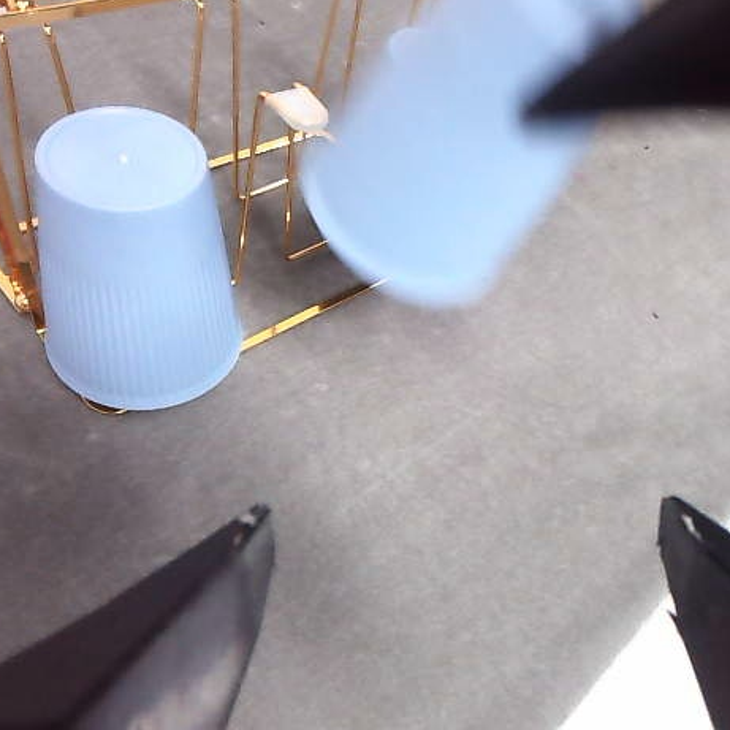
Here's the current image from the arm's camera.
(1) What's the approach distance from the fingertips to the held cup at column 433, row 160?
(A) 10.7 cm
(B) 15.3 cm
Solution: (A)
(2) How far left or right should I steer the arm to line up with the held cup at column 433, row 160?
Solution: Left: 1.1 cm
